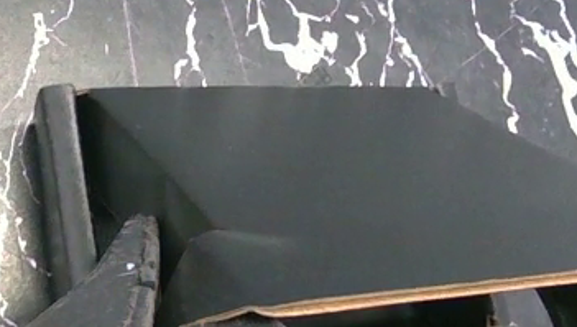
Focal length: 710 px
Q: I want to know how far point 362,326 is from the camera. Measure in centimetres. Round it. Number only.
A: 18
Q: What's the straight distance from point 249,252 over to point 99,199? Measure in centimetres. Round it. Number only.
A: 7
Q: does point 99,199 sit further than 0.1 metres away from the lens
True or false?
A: true
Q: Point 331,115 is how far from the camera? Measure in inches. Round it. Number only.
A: 8
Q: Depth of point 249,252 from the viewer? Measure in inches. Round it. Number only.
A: 5
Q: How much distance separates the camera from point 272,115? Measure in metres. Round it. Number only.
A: 0.19
